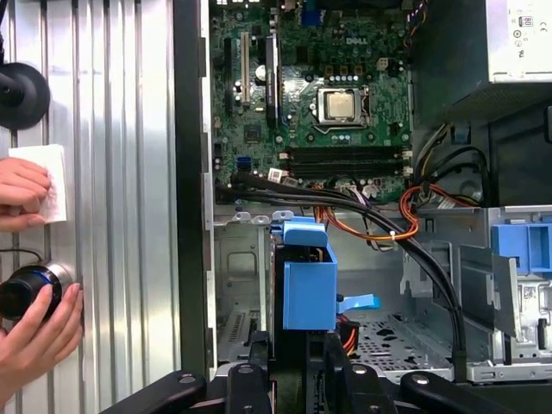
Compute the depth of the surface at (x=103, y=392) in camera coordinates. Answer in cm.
42.6 centimetres
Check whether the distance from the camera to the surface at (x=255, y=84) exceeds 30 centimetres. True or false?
true
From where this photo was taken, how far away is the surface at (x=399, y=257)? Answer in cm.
43.6 centimetres
